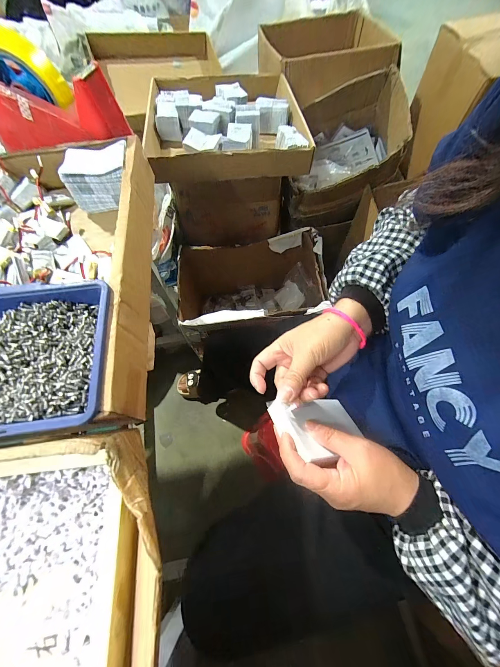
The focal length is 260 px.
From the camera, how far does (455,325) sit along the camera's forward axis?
197mm

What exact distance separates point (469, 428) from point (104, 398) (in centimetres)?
25.0

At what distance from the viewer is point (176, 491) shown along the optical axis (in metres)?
0.836

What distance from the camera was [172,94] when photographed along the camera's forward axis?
0.647 meters

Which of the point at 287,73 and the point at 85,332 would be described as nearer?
the point at 85,332

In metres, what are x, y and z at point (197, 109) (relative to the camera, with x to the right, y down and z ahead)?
(-0.120, -0.510, 0.597)

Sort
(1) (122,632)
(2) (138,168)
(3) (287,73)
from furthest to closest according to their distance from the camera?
(3) (287,73), (2) (138,168), (1) (122,632)

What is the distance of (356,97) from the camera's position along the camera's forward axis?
73.8 centimetres

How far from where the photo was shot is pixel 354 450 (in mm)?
237

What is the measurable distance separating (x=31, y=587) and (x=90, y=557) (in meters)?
0.043

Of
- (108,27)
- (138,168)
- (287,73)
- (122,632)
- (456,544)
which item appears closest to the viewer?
(122,632)

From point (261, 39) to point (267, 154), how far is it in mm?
591

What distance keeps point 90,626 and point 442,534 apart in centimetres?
25.4

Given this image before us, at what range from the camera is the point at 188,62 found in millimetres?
924

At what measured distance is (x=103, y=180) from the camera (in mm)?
308

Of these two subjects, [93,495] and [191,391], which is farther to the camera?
[191,391]

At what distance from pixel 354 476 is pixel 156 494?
0.792m

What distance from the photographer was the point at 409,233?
0.976 feet

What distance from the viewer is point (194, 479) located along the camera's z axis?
0.868 meters

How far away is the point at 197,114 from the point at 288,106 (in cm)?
22.8

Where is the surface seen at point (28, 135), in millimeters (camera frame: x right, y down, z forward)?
(-297, -266, 352)

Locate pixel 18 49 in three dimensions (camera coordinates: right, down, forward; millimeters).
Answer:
(-258, -316, 292)
